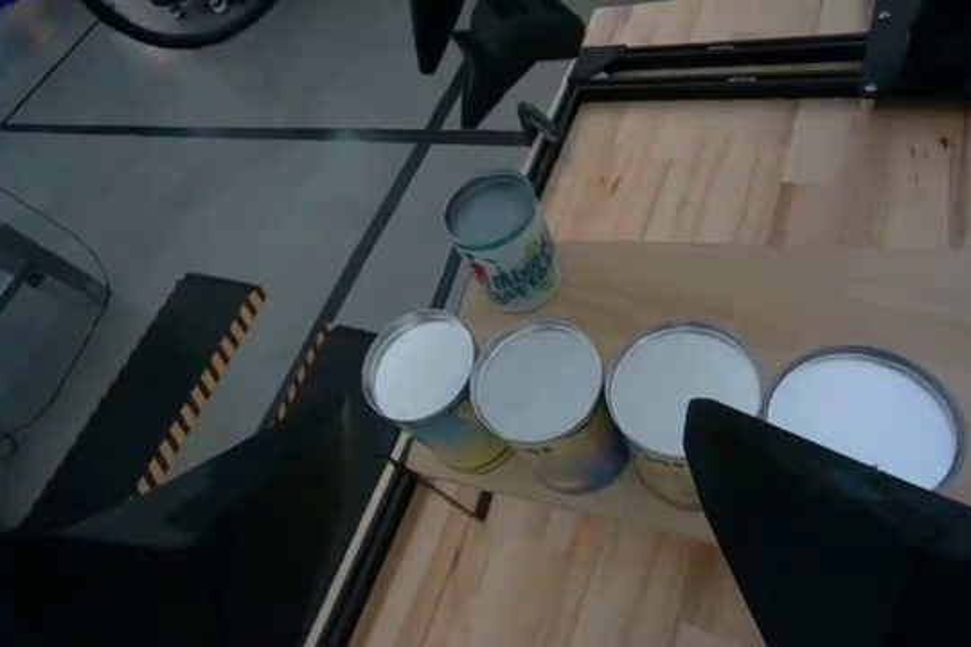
<question>In the direction the fingers point, how far is the small metal can at (493, 218) ahead of the jaws? Reply in plain English.</question>
<answer>Looking down the gripper's axis, the fingertips are behind the small metal can at (493, 218) by 27.4 cm.</answer>
